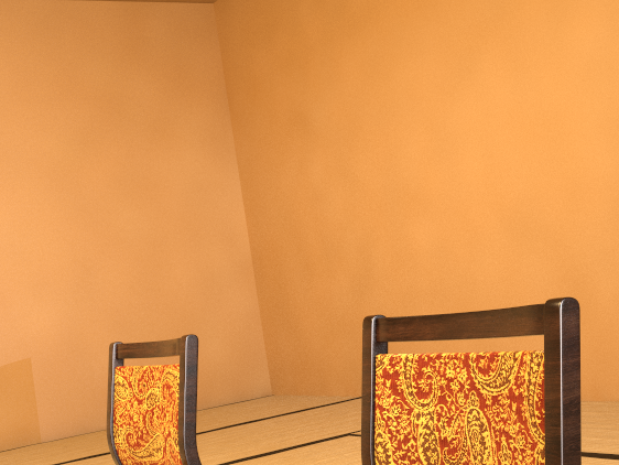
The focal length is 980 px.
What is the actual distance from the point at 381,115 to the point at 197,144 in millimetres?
1515

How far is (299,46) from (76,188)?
4.91 ft

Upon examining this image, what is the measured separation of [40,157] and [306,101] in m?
1.54

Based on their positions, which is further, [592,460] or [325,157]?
[325,157]

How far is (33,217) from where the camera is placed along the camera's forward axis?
212 inches

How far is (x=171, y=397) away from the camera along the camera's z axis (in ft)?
7.44

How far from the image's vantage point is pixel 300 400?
18.2 feet

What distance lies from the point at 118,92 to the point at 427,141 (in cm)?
207

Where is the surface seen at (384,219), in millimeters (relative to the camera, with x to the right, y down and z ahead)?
(379, -62, 4989)

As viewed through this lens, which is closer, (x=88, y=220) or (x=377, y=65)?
(x=377, y=65)

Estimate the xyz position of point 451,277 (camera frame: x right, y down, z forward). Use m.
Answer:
(0.66, 0.21, 4.62)

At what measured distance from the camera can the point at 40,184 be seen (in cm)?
544

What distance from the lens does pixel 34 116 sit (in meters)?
5.48

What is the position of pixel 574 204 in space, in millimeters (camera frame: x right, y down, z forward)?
(1049, -109, 3984)

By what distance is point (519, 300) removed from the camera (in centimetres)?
428

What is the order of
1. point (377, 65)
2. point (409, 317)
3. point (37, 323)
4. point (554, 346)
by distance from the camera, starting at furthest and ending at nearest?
point (37, 323), point (377, 65), point (409, 317), point (554, 346)

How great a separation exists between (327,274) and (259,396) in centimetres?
105

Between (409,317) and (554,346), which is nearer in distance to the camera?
(554,346)

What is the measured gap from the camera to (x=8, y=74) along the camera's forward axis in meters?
5.43

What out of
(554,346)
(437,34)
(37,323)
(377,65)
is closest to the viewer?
(554,346)

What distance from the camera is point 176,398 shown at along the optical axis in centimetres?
222

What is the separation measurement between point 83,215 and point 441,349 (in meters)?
2.21

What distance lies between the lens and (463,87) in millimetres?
4446
